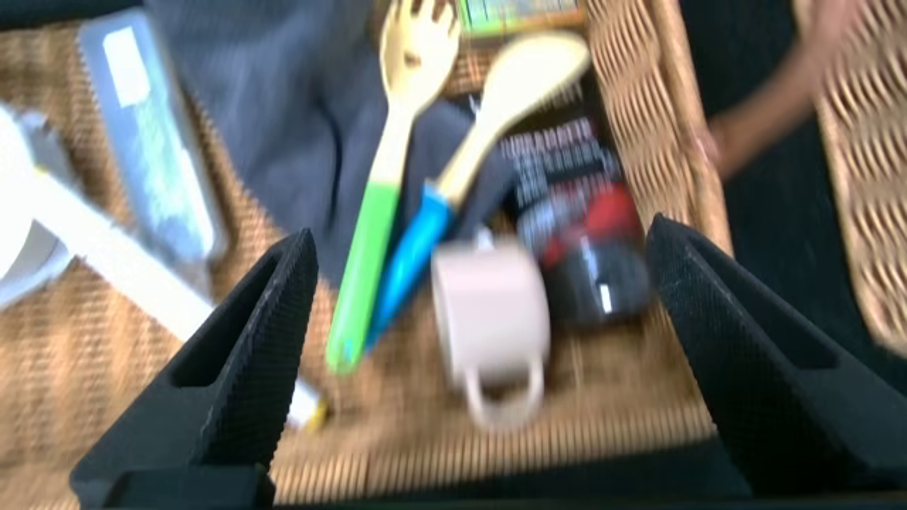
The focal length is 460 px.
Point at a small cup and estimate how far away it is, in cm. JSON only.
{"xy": [486, 281], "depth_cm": 17.4}
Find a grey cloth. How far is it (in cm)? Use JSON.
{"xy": [275, 57], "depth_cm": 16.7}
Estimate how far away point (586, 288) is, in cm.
17.9
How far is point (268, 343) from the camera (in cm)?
8.9
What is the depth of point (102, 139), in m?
0.228
